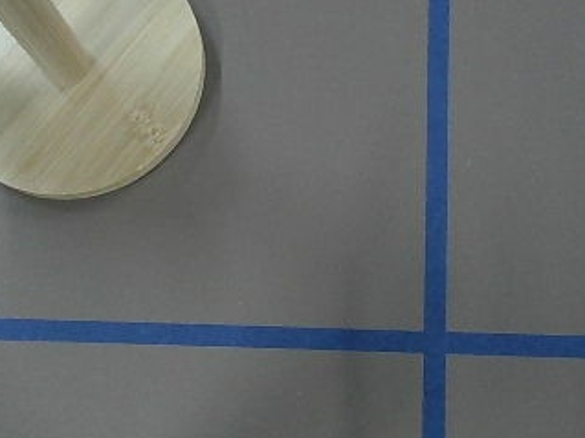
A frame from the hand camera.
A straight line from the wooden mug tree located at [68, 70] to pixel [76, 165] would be 4.4 centimeters long.
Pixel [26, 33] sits 36.2 centimeters from the camera.
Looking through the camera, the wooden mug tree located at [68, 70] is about 40.0 centimeters away.
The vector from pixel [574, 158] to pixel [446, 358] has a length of 11.2 centimeters.
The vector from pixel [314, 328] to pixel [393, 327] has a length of 3.6 centimeters.
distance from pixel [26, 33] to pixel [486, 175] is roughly 21.3 centimeters
